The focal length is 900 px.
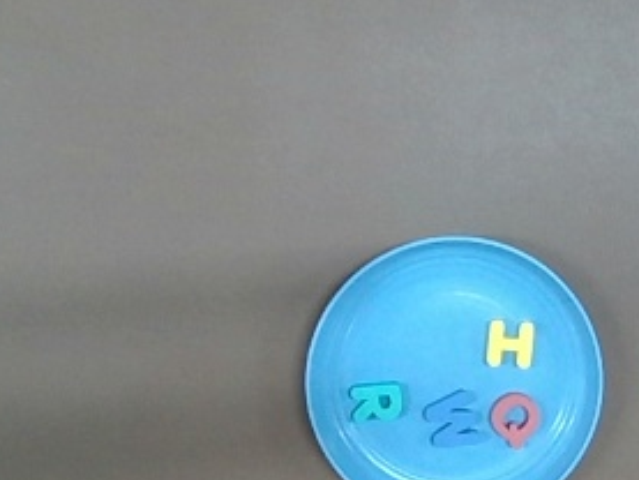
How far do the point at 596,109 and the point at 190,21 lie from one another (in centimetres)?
27.5

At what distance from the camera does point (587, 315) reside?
1.939 feet

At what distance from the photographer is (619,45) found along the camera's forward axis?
1.887 ft

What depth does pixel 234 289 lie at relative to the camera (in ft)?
2.032

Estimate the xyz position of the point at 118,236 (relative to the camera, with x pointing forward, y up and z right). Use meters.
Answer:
(0.626, 0.002, -0.134)

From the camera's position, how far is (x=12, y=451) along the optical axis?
2.125 ft

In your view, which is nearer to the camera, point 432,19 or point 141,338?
point 432,19

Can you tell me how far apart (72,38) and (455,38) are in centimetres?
25.4

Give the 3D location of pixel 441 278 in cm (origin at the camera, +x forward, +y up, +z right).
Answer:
(59.6, -2.6, 8.3)

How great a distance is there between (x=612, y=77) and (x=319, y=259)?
0.755ft

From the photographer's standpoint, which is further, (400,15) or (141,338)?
(141,338)

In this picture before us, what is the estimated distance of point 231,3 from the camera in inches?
23.79

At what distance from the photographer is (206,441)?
2.068 ft

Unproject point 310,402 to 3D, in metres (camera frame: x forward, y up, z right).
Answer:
(0.593, -0.108, -0.005)

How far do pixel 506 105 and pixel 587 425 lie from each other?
22.0 cm

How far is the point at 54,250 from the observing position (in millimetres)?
632

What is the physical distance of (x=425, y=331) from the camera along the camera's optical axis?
602 mm

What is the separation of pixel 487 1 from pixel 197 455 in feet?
1.206

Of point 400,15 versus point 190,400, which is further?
point 190,400

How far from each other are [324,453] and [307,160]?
0.665 feet

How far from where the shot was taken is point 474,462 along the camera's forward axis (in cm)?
60.1
